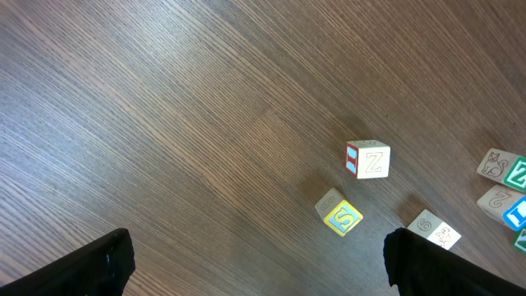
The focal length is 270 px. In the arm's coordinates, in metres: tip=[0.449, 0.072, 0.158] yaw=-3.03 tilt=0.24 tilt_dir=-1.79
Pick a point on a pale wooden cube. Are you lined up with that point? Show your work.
Pale wooden cube: at (428, 226)
Spot straight below the gripper: (248, 143)
Gap right in the image ≈ 0.187 m
Gap up in the image ≈ -0.084 m
Image right, in the arm's axes = (cos(yaw), sin(yaw)) = (cos(-3.03), sin(-3.03)) = (-0.994, -0.111)
Image up, in the arm's axes = (-sin(yaw), cos(yaw)) = (0.111, -0.994)
Move = gap right × image right + gap up × image up = 0.187 × (-0.994, -0.111) + (-0.084) × (0.111, -0.994) = (-0.195, 0.063) m
Goal = tip + move = (0.449, 0.072) + (-0.195, 0.063) = (0.254, 0.135) m
Length of the move = √((-0.195)² + 0.063²) = 0.205 m
Lined up (within 0.02 m)? 0.205 ≥ 0.02, so no
